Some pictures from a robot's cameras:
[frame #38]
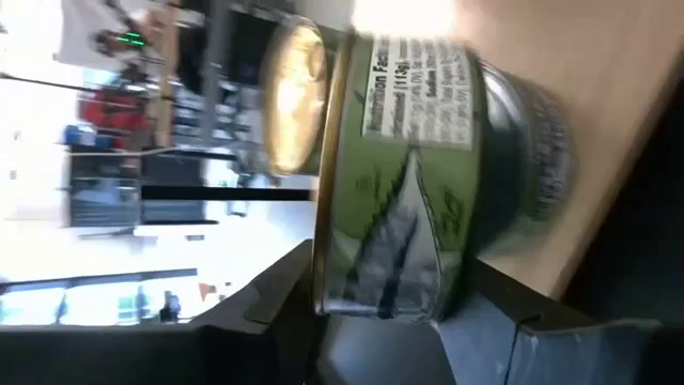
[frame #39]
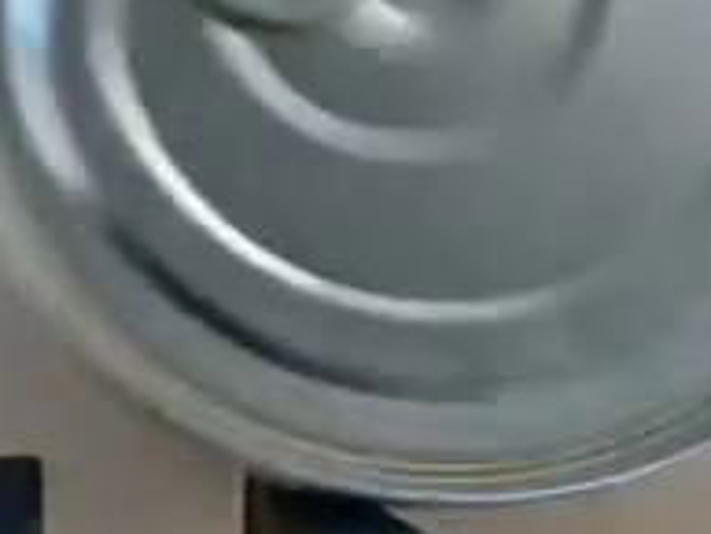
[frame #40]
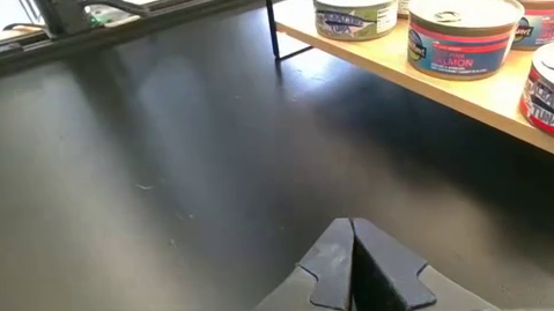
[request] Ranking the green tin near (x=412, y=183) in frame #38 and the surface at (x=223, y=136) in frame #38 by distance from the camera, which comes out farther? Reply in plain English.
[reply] Out of the green tin near (x=412, y=183) in frame #38 and the surface at (x=223, y=136) in frame #38, the one further from the camera is the surface at (x=223, y=136) in frame #38.
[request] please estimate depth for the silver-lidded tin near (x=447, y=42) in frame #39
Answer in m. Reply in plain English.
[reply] The image puts the silver-lidded tin near (x=447, y=42) in frame #39 at a depth of 0.10 m.
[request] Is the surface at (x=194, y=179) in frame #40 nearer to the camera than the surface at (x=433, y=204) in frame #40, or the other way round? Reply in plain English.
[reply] Comparing the surface at (x=433, y=204) in frame #40 and the surface at (x=194, y=179) in frame #40, the smaller distance from the camera belongs to the surface at (x=433, y=204) in frame #40.
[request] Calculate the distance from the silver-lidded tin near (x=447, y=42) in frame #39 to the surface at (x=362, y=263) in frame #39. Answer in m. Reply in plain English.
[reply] The actual distance between the silver-lidded tin near (x=447, y=42) in frame #39 and the surface at (x=362, y=263) in frame #39 is close to 0.02 m.
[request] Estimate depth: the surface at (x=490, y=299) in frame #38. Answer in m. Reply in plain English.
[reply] Seen from the camera, the surface at (x=490, y=299) in frame #38 lies at a depth of 0.07 m.
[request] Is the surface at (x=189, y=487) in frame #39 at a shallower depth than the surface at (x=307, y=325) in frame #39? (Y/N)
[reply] N
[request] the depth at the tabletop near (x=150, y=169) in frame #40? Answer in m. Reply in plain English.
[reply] From where the picture was taken, the tabletop near (x=150, y=169) in frame #40 is about 0.31 m away.
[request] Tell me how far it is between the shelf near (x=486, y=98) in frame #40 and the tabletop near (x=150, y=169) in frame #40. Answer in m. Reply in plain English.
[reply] Straight-line distance, the shelf near (x=486, y=98) in frame #40 to the tabletop near (x=150, y=169) in frame #40: 0.26 m.
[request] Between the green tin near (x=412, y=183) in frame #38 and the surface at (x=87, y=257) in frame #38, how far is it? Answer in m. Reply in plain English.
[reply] The direct distance between the surface at (x=87, y=257) in frame #38 and the green tin near (x=412, y=183) in frame #38 works out to 4.08 m.
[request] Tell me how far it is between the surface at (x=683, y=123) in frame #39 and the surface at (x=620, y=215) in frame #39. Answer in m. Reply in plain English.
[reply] The real-world distance between the surface at (x=683, y=123) in frame #39 and the surface at (x=620, y=215) in frame #39 is approximately 0.01 m.
